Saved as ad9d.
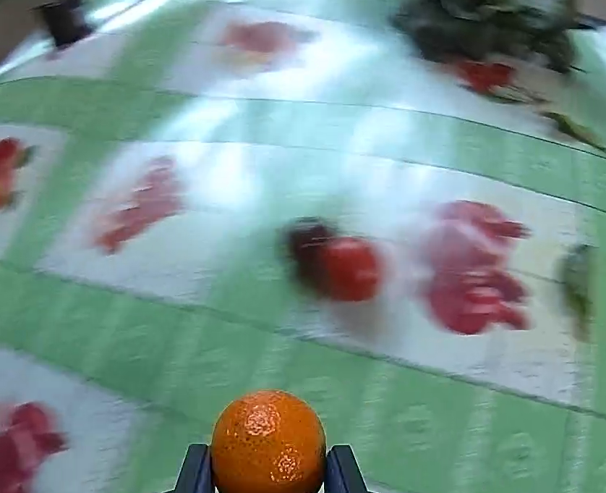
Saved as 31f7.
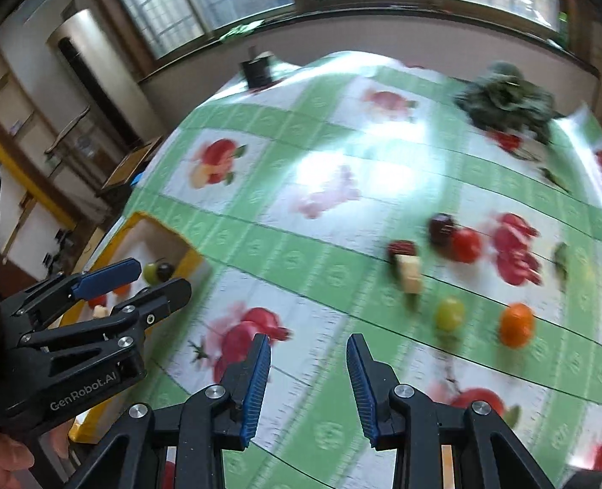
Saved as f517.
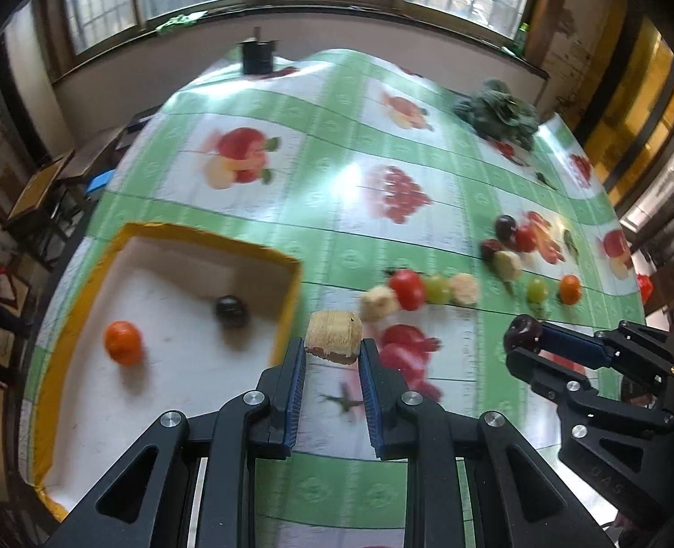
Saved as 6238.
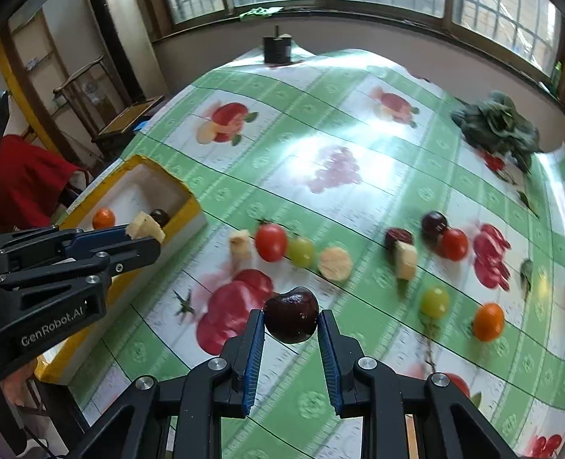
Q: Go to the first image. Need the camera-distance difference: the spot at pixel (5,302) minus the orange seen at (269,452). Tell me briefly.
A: Roughly 17.3 cm farther from the camera.
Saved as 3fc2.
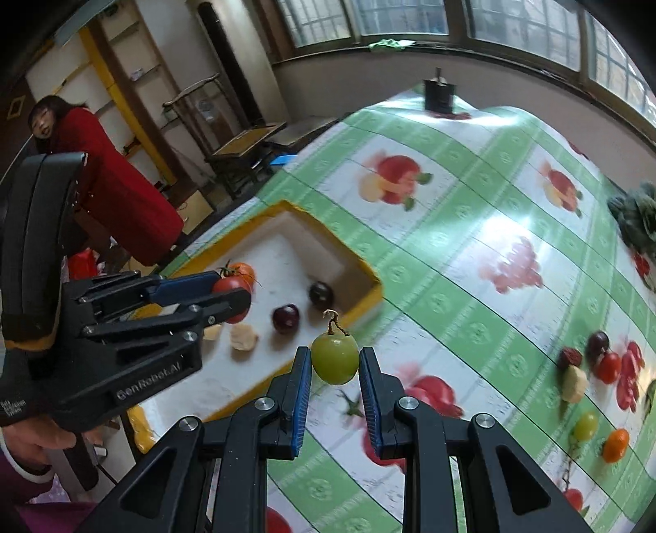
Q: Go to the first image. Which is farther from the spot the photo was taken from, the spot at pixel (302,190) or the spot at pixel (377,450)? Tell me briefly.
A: My answer is the spot at pixel (302,190).
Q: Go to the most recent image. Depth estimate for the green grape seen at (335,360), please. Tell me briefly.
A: 11.2 cm from the camera.
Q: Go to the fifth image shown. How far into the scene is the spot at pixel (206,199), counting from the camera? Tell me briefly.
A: Close to 153.6 cm.
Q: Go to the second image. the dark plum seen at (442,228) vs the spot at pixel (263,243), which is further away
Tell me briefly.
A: the spot at pixel (263,243)
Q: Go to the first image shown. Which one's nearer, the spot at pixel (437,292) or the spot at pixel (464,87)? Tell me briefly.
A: It's the spot at pixel (437,292).
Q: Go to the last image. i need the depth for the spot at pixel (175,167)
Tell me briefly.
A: It's about 150.1 cm away.
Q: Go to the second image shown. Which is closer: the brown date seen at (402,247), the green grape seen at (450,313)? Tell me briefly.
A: the green grape
